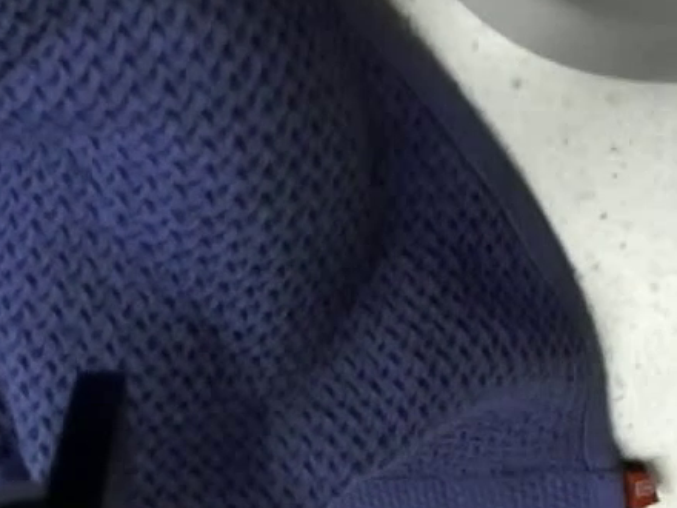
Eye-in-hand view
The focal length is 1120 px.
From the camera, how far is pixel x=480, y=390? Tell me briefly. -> Estimated at 26.3 cm.
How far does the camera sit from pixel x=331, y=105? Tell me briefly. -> That's 21.5 cm.
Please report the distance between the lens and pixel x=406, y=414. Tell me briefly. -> Depth: 25.5 cm.
